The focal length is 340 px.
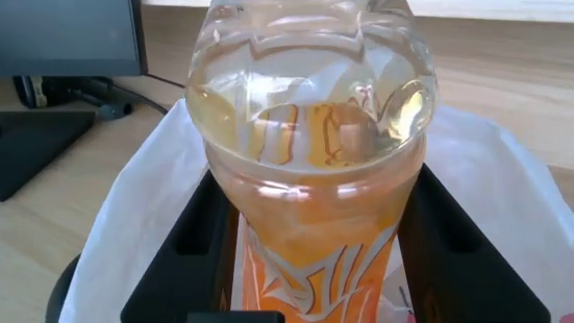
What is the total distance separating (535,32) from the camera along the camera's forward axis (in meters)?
0.32

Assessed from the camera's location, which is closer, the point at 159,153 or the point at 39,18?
the point at 159,153

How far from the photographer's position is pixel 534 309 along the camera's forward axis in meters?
0.07

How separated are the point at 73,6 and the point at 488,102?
42.2cm

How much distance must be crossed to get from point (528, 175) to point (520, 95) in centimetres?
22.8

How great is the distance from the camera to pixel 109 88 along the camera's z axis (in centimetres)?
51.0

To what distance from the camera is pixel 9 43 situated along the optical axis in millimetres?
330

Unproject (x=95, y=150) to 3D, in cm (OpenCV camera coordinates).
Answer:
(-23.4, -1.3, 41.9)

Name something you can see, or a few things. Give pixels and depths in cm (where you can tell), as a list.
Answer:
- bottle [313,155]
- bag [136,227]: 15.8 cm

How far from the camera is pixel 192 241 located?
89 mm

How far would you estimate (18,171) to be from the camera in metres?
0.36

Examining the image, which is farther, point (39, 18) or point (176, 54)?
point (176, 54)

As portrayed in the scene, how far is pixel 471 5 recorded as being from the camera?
0.23m

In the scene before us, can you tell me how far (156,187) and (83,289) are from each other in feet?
0.18

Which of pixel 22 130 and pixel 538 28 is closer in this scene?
pixel 538 28

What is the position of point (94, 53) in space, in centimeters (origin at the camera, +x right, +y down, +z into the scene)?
(-18.4, -10.3, 32.8)

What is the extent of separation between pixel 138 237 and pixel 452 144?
16.3cm

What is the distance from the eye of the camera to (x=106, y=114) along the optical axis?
475 millimetres
